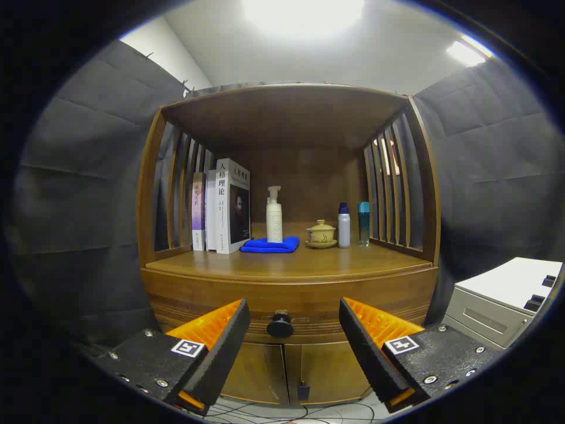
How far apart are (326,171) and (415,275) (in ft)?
1.572

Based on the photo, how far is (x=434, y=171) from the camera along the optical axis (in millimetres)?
251

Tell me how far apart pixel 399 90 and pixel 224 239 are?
1847mm

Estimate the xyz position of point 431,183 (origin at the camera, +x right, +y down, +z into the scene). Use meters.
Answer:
(0.255, -0.060, 0.256)

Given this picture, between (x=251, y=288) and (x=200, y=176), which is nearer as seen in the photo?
(x=251, y=288)

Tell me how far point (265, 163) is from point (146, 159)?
0.416 m

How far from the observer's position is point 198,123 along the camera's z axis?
1.331 ft

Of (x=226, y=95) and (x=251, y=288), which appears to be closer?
(x=251, y=288)

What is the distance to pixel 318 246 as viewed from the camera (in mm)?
484

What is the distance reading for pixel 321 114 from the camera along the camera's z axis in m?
0.390

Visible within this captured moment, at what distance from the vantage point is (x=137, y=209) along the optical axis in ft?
0.906

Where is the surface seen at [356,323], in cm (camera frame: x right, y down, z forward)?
(4.6, 8.0, 9.6)

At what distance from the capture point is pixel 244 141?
56.0cm

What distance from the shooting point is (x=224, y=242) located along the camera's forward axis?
17.42 inches

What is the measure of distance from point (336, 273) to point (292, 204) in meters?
0.381

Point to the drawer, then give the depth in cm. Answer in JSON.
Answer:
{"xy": [292, 303], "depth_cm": 24.9}

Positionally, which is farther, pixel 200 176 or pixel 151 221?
pixel 200 176

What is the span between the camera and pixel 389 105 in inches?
11.88
